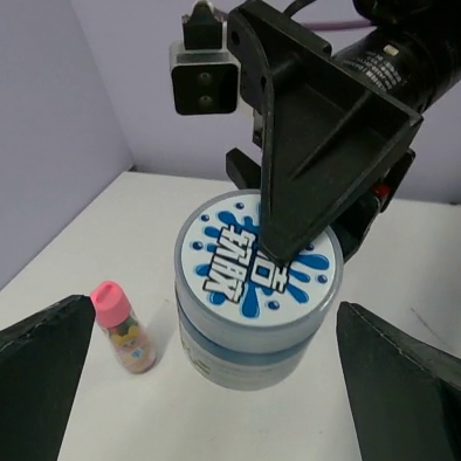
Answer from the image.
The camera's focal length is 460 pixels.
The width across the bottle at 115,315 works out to 35 mm.
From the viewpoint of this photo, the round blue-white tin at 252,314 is 159 mm away.
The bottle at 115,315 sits 495 mm from the camera.
